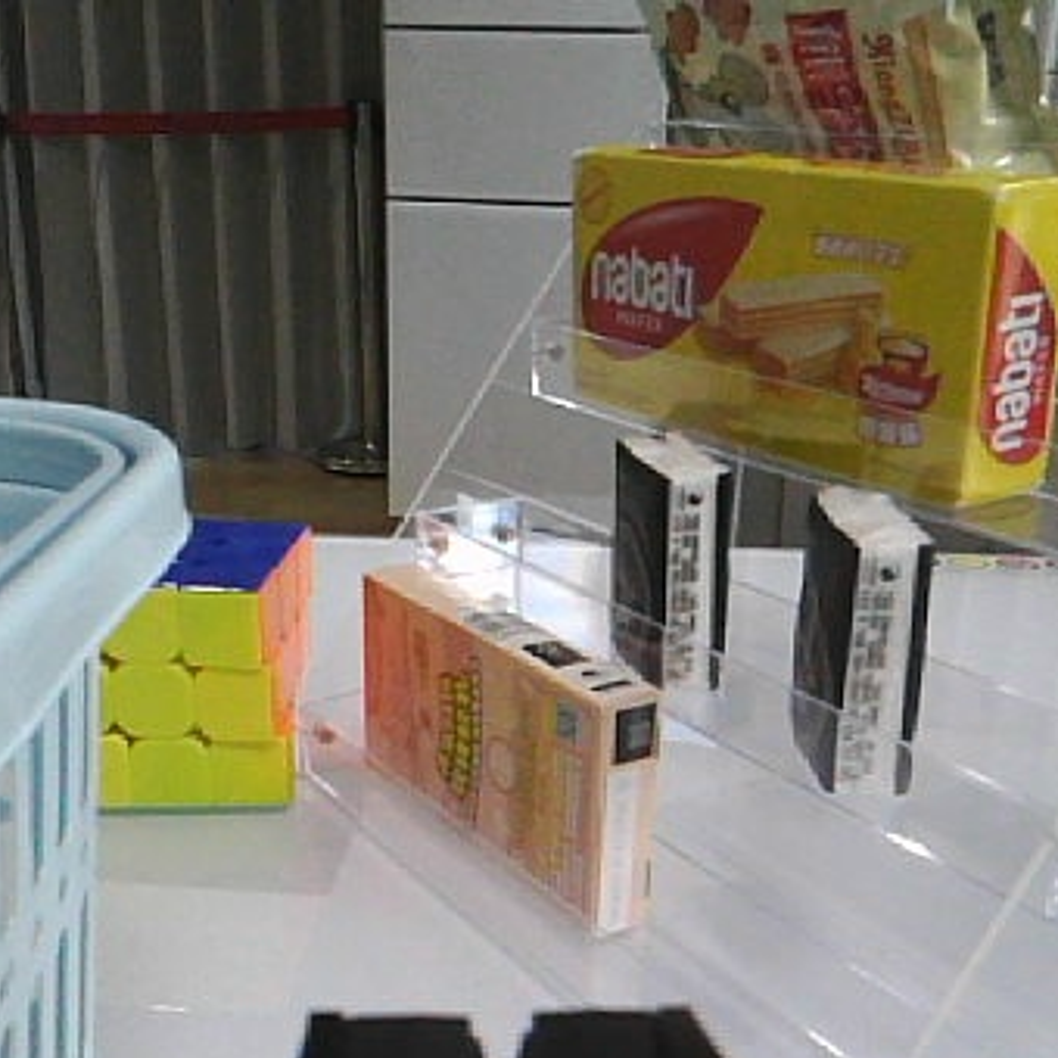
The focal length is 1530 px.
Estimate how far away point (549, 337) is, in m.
0.595
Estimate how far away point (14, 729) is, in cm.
23.5
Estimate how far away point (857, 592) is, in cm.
40.7
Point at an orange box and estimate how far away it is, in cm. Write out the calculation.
Position in the image: (838, 318)
Edge pixels: (806, 463), (831, 162)
Size in the image = sqrt((831 - 806)**2 + (463 - 162)**2) = 302 px
Physical size ~ 9.1 cm
Depth = focal length * physical size / size in the image = 1530 * 9.1 / 302 = 46.1 cm
